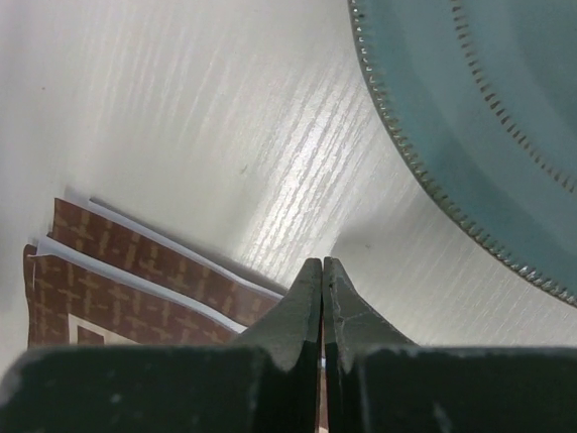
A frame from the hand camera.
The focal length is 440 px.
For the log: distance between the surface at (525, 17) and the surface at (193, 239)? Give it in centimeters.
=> Around 13.9 cm.
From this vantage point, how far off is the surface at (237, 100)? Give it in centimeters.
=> Around 15.9 cm.
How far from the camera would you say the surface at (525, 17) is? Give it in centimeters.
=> Around 11.5 cm.
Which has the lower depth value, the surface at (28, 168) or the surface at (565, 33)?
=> The surface at (565, 33).
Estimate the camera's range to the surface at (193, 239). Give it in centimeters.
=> Around 18.1 cm.
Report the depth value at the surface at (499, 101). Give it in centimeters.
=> Around 11.9 cm.
